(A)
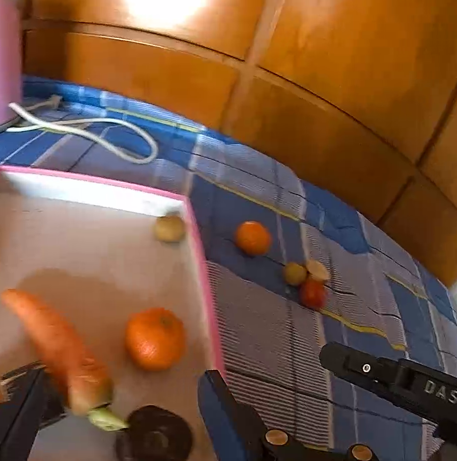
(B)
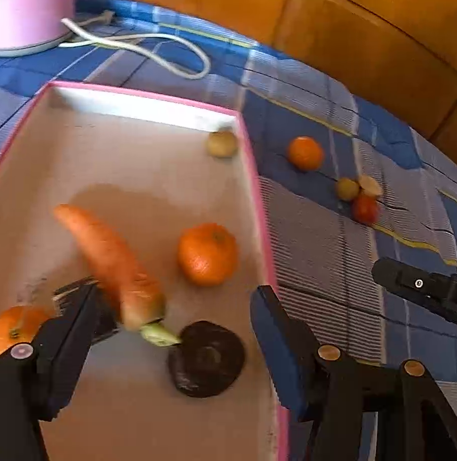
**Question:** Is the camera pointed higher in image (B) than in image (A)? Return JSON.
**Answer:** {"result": "no"}

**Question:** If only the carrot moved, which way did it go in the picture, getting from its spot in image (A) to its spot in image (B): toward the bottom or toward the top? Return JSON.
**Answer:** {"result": "toward the top"}

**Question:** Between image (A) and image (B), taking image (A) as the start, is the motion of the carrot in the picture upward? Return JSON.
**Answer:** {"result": "yes"}

